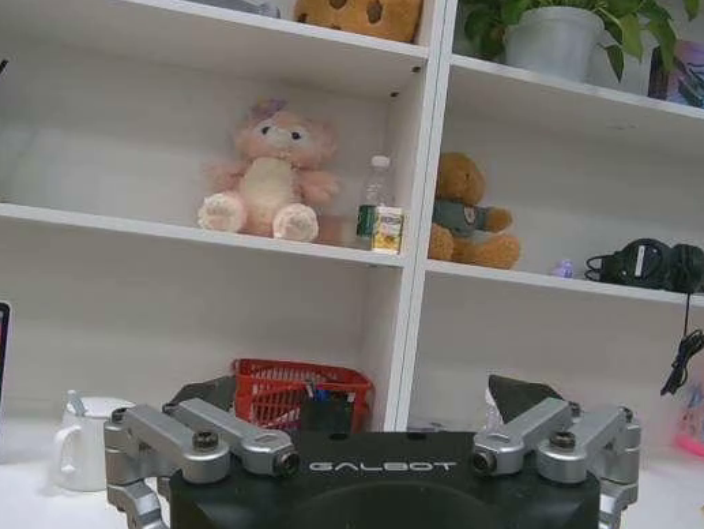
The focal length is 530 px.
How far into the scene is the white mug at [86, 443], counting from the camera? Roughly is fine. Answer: about 25 inches
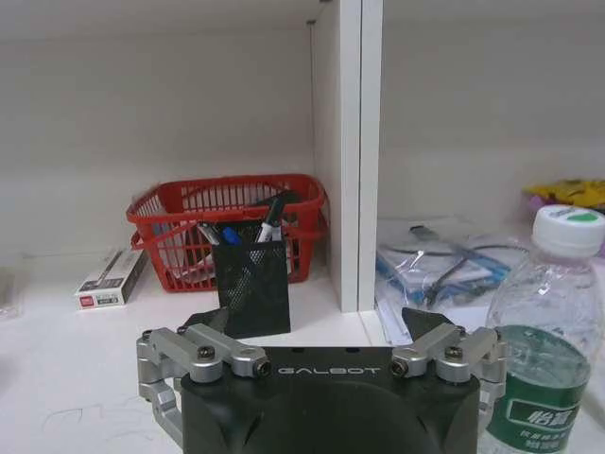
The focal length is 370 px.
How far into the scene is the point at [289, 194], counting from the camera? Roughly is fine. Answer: about 23 inches
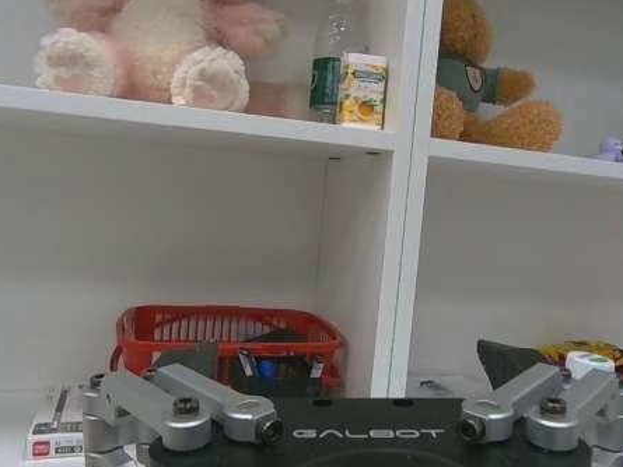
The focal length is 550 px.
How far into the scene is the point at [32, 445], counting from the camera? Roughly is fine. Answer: about 21 inches
